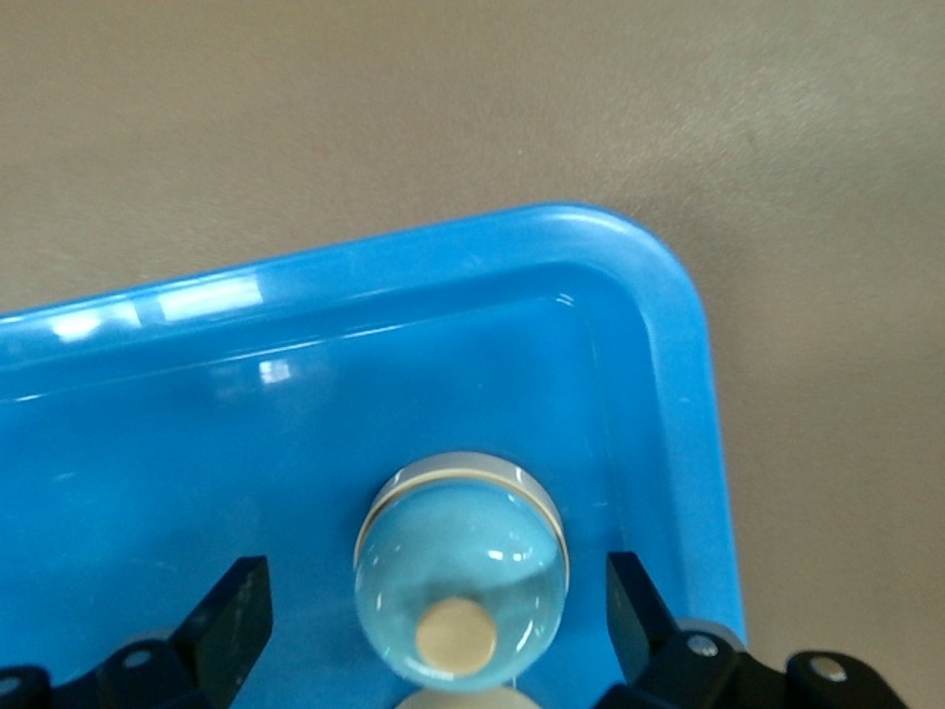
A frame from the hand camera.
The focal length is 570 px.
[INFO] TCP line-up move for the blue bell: Right: 0.7cm and up: 1.2cm.
